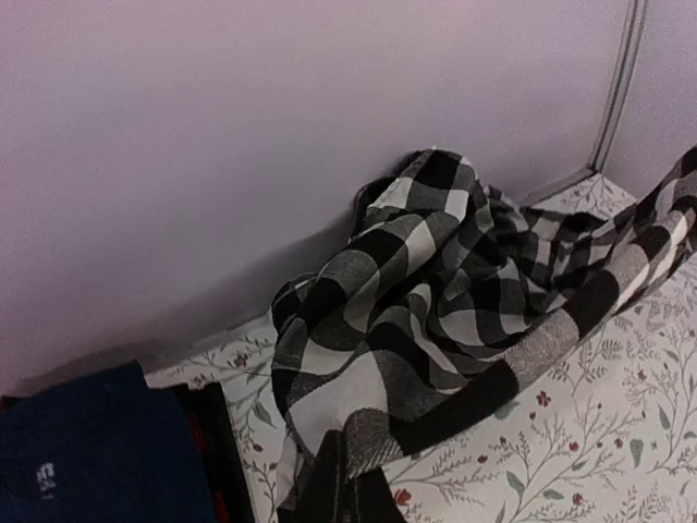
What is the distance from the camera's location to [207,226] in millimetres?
318

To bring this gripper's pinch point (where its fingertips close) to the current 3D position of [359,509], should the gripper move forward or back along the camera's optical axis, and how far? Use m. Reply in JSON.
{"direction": "back", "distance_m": 0.035}

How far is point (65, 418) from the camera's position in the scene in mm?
247

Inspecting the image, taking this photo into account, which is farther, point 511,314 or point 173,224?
point 511,314

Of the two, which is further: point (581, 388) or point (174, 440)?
point (581, 388)

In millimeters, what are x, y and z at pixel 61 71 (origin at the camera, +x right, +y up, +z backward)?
(-198, 129, -184)

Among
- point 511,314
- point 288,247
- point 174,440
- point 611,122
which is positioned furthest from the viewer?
point 611,122

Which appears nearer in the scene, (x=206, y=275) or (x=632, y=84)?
(x=206, y=275)

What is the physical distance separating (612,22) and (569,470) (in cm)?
69.1

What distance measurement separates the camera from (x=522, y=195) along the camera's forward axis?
57.0 centimetres

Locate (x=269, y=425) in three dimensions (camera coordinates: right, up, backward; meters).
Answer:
(-0.077, -0.172, -0.346)

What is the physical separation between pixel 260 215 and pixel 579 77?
547 millimetres

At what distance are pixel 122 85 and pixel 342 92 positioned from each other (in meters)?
0.186

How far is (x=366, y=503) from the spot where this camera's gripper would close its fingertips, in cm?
3.4

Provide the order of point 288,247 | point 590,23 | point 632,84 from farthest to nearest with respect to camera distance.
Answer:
point 632,84, point 590,23, point 288,247

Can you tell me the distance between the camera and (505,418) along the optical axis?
33.3 cm

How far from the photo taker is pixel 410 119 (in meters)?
0.365

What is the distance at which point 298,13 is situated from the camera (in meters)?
0.251

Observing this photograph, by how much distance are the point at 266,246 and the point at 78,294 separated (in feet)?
0.629

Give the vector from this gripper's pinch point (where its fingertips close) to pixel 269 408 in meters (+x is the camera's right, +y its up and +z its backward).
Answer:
(-0.079, -0.107, -0.268)

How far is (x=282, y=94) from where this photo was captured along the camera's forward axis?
286mm

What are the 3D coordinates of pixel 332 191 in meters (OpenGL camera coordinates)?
(-0.012, 0.066, -0.369)

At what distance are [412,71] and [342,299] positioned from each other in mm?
236

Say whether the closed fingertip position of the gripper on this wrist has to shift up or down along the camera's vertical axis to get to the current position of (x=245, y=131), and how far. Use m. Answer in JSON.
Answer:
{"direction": "up", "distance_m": 0.155}

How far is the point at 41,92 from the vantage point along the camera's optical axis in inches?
7.21

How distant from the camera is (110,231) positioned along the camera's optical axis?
270 mm

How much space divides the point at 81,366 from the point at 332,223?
1.052 ft
